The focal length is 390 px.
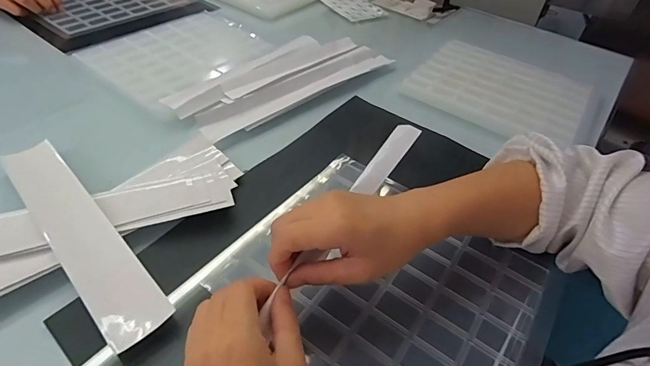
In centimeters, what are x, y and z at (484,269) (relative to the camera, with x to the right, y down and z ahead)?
(16.2, 8.8, 39.7)

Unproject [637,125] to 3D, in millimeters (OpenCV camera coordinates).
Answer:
(910, -168, 1136)

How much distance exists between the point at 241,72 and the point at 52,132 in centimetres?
26.2

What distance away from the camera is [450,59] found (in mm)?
694

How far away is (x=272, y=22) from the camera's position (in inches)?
32.98

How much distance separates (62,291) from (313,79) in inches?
16.99

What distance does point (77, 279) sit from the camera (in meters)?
0.342

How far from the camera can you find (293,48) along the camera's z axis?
661 millimetres

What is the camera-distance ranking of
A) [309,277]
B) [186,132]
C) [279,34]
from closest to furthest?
[309,277] → [186,132] → [279,34]

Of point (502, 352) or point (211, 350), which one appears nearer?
point (211, 350)

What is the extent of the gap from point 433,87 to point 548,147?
0.279m

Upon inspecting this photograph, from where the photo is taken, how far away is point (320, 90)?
60.4 centimetres

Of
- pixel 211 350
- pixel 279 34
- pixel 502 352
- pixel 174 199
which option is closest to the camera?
pixel 211 350

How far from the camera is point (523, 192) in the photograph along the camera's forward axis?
1.144ft

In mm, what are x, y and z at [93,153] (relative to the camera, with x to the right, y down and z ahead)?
(-278, -35, 468)

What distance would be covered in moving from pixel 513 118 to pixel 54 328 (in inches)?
24.08

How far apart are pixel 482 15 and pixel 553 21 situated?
87.5 cm

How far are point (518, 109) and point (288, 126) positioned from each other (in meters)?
0.351

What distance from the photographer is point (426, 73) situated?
25.77 inches

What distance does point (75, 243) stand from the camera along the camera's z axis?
367 mm

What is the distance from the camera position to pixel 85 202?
1.315 feet

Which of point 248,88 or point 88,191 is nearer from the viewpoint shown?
point 88,191
